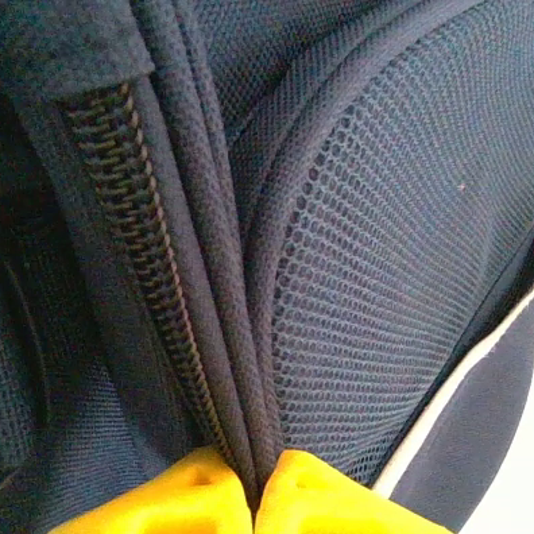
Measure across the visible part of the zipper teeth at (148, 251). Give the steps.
Actual span: about 5.5 cm
Opposite edges: (93, 90), (215, 443)
Apparent span = sqrt((215 - 93)^2 + (443 - 90)^2) = 373 px
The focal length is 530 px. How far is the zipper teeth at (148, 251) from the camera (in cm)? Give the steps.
Depth = focal length * actual span / apparent span = 530 * 5.5 / 373 = 7.8 cm
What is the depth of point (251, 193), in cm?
9.0
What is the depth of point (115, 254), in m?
0.075
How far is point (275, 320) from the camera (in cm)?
9.5
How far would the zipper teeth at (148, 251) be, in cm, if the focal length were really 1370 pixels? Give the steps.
Depth = focal length * actual span / apparent span = 1370 * 5.5 / 373 = 20.2 cm
